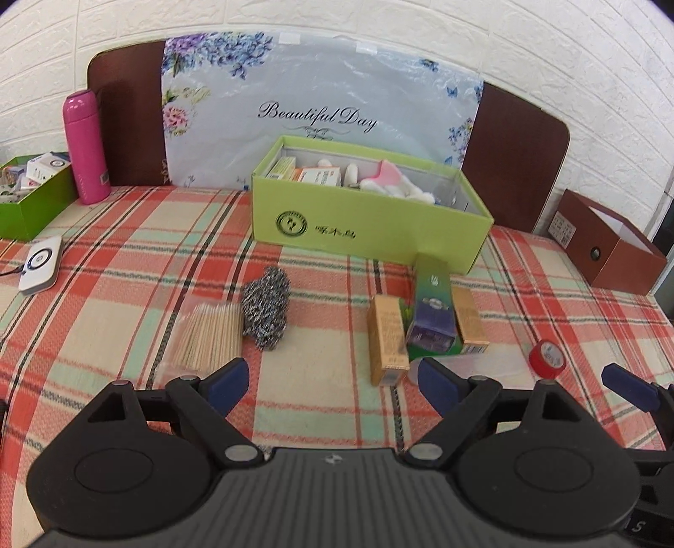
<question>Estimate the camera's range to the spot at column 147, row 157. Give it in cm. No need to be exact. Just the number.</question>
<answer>43</answer>
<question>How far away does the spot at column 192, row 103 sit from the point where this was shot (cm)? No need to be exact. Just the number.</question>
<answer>38</answer>
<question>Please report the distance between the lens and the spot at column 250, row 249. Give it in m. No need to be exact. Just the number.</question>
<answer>0.36</answer>
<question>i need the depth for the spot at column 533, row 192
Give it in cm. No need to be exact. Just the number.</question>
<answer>48</answer>
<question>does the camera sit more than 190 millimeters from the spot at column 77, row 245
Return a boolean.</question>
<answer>true</answer>
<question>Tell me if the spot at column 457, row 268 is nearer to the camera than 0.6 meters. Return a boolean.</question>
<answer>true</answer>
